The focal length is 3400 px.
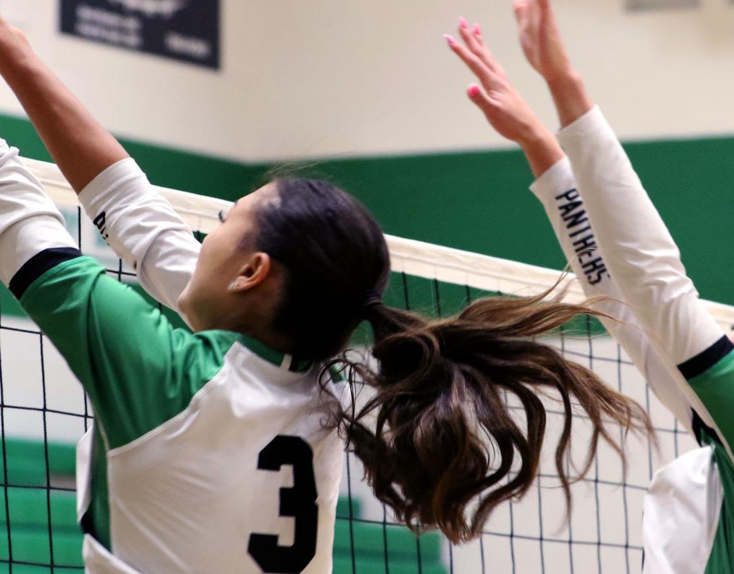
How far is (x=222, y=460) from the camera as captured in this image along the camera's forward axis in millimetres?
4024

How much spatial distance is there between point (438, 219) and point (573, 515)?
13.4ft

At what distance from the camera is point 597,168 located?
17.3 ft

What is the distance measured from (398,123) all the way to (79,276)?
614 inches

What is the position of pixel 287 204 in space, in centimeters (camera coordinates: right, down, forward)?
(-10, -11, 432)

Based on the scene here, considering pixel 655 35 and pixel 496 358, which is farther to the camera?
pixel 655 35

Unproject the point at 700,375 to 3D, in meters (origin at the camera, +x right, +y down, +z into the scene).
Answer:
(0.49, 0.13, 5.04)

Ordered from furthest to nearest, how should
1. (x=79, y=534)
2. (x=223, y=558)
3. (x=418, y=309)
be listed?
(x=79, y=534)
(x=418, y=309)
(x=223, y=558)

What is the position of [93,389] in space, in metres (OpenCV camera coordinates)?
(-0.32, 0.12, 3.94)

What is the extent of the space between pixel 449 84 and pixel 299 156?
4.52 feet

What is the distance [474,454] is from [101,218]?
79 cm

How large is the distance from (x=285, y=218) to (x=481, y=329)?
0.30 metres

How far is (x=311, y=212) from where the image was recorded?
4304 mm

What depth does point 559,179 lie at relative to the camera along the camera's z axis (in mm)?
5723

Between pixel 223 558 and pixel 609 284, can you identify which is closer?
pixel 223 558

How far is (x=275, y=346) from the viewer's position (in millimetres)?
4262

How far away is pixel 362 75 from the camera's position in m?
19.8

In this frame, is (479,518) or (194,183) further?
(194,183)

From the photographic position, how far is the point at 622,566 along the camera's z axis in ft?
52.9

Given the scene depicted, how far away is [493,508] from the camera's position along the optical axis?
436cm

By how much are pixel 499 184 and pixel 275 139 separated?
5.19 feet

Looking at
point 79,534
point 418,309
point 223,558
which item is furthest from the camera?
point 79,534

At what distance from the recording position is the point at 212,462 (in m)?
4.01
